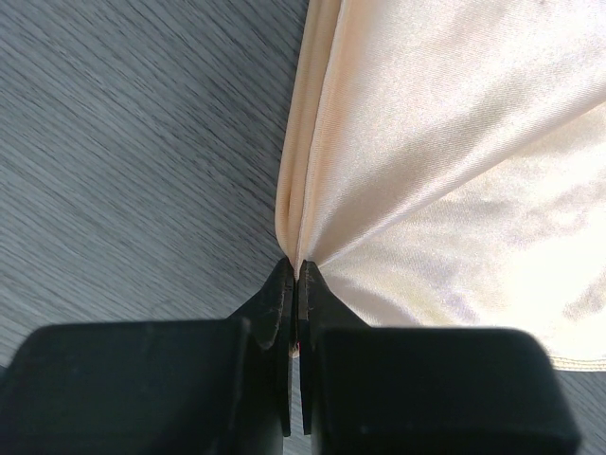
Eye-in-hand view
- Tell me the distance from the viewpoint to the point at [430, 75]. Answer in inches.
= 5.2
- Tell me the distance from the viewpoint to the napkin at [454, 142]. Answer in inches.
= 5.5
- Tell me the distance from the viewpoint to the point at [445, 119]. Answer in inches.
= 5.4
